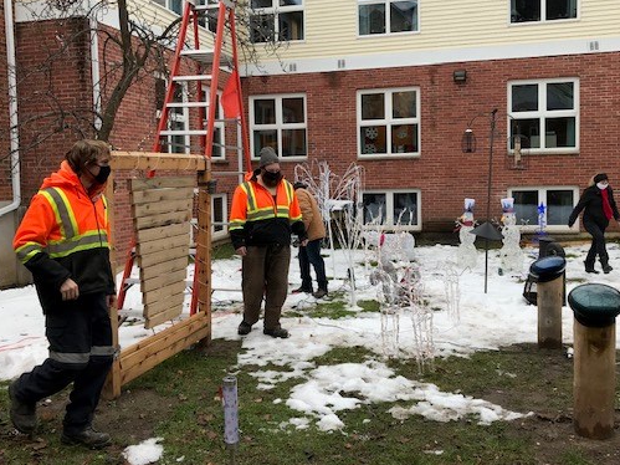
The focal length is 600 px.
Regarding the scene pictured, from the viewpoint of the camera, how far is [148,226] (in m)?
4.89

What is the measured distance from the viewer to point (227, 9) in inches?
286

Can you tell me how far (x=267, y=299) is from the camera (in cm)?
630

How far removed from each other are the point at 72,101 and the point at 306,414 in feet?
24.5

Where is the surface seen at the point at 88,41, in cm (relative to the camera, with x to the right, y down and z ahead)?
(-358, -309, 971)

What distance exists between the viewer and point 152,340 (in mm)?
5071

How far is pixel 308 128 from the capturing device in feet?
50.1

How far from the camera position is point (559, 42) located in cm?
1357

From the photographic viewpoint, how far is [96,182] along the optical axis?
3.83 meters

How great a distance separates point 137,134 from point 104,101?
74.9 inches

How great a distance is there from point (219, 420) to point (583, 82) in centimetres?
1245

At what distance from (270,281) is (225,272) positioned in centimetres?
448

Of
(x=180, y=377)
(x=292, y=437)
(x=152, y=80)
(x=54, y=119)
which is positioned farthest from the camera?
(x=152, y=80)

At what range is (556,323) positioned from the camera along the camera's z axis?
18.9ft

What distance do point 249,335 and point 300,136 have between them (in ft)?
32.2

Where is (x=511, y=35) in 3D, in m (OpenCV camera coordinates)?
(4.71, -4.61, 13.84)

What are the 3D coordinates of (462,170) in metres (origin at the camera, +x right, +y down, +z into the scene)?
(3.67, -1.48, 14.31)

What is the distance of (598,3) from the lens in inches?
524

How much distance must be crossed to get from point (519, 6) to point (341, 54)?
4.36 m

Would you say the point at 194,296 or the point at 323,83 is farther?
the point at 323,83

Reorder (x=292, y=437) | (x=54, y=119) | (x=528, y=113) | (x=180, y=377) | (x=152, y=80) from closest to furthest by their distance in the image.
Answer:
(x=292, y=437)
(x=180, y=377)
(x=54, y=119)
(x=152, y=80)
(x=528, y=113)

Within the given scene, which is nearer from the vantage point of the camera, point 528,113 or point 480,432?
point 480,432

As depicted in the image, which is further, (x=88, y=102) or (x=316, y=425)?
(x=88, y=102)
